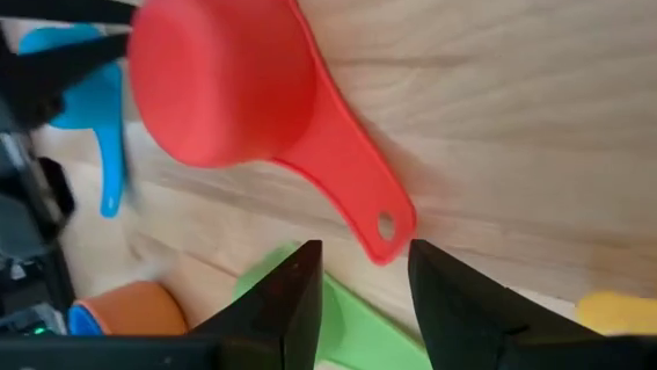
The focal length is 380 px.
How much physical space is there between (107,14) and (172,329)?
22.1 cm

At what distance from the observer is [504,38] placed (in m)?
0.11

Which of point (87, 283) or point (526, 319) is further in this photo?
point (87, 283)

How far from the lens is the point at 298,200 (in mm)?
184

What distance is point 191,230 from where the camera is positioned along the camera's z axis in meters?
0.26

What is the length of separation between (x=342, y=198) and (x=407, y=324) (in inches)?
2.39

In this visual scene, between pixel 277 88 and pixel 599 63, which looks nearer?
pixel 599 63

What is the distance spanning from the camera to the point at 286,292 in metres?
0.07

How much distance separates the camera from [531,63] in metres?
0.11

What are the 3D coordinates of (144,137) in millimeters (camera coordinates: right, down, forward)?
(-131, -34, 269)

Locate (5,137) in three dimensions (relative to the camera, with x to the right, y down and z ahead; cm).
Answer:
(-13.8, -2.0, 16.2)

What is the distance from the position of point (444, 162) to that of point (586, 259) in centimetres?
5.2

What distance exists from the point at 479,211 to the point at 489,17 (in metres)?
0.06

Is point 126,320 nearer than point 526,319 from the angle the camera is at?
No

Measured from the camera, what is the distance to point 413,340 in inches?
5.98

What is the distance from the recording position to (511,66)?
11.1 centimetres

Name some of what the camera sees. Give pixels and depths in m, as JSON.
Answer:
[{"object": "orange cup", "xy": [137, 307], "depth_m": 0.279}]

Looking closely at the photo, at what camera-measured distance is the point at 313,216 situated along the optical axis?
180 mm
